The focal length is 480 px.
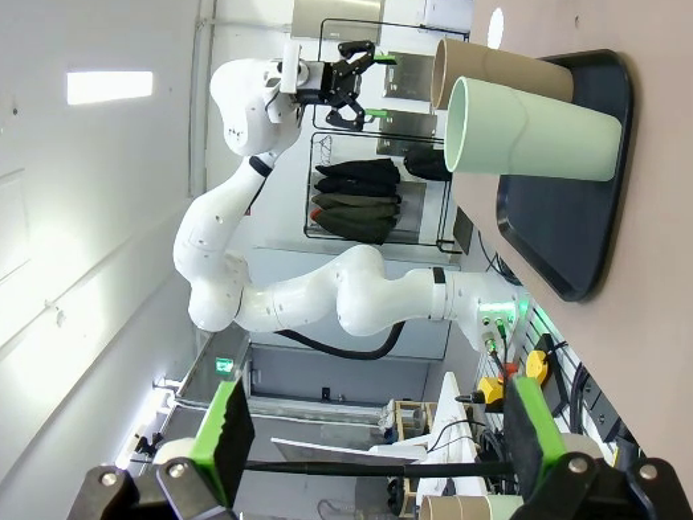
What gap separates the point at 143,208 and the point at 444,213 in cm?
267.1

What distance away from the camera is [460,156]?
0.39m

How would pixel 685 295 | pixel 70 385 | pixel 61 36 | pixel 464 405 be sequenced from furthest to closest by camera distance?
pixel 70 385
pixel 61 36
pixel 464 405
pixel 685 295

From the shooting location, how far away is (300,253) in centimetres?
460.4

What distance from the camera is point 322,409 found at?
14.066ft

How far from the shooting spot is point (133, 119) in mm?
3126

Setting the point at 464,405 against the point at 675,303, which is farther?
the point at 464,405

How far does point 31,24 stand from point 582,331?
101.10 inches

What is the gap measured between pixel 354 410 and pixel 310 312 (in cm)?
349.0

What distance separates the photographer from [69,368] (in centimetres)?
244.0

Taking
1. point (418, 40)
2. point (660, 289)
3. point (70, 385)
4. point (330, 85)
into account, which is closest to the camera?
point (660, 289)

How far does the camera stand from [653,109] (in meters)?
0.34

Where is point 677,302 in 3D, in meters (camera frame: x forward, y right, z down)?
(0.300, 0.248, 0.032)

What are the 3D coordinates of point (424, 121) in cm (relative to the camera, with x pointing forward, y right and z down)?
(423.9, 71.0, -127.6)

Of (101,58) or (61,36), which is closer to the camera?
(61,36)

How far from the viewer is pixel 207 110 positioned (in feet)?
14.74

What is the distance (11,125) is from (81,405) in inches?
69.82

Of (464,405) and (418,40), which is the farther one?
(418,40)

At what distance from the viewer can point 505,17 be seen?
0.75m

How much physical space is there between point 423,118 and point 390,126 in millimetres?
314

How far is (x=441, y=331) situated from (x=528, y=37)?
4449 mm

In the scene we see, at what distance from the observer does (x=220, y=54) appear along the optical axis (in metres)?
4.32

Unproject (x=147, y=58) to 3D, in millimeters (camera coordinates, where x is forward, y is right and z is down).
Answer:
(3197, -1510, -1510)
